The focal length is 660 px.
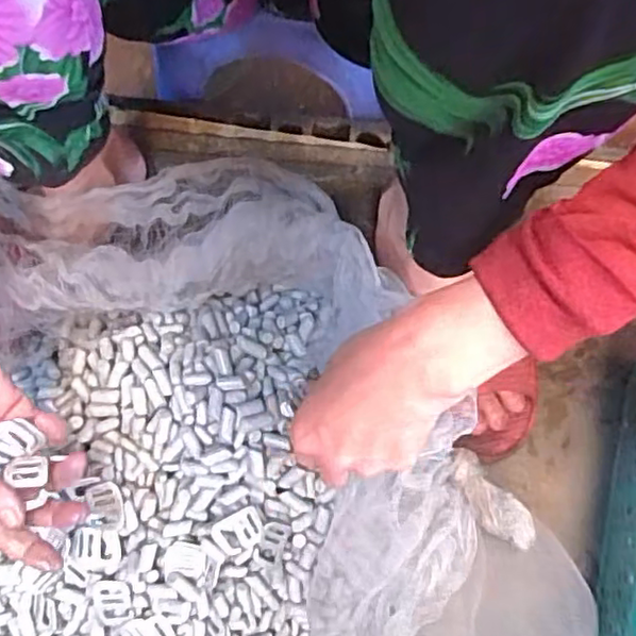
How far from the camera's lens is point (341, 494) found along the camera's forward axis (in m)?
0.428

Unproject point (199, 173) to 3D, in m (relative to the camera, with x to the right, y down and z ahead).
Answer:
(-0.082, -0.096, 0.458)

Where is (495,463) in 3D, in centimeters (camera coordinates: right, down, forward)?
(13.2, 11.1, 49.7)

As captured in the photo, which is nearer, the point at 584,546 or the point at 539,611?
the point at 539,611

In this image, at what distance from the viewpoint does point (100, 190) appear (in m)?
0.458

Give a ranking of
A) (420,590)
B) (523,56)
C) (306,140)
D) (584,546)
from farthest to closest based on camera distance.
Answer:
(306,140) → (584,546) → (420,590) → (523,56)

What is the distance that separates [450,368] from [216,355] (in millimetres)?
179

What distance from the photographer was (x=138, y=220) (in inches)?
18.14

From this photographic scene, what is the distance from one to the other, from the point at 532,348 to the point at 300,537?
0.718ft

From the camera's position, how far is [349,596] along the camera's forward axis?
0.450 meters

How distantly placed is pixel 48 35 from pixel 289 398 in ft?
0.834

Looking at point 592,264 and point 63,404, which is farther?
point 63,404

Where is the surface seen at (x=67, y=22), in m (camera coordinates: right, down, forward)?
(-0.101, -0.116, 0.270)

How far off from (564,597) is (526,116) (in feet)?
1.087

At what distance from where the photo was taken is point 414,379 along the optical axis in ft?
1.071

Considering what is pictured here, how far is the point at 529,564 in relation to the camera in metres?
0.458

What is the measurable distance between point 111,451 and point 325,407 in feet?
0.577

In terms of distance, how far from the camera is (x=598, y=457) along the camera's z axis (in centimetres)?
51.3

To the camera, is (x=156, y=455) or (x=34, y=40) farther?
(x=156, y=455)

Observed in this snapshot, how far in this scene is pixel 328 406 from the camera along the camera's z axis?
13.75 inches

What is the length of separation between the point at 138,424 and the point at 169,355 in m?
0.053

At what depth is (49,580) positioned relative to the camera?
1.386 feet

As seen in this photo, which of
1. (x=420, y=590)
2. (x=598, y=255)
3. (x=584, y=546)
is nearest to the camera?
(x=598, y=255)
